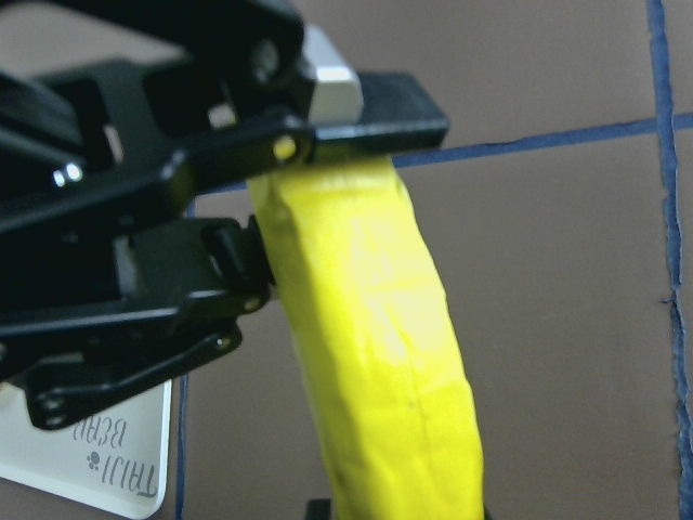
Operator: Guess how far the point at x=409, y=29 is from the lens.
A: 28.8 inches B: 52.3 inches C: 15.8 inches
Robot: C: 15.8 inches
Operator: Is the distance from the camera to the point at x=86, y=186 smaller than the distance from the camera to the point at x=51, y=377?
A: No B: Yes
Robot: B: Yes
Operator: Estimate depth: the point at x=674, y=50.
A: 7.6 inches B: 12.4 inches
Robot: B: 12.4 inches
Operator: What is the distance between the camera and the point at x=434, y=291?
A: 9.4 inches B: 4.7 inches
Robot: B: 4.7 inches
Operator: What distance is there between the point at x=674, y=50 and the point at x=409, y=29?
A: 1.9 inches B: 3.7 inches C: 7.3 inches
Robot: C: 7.3 inches
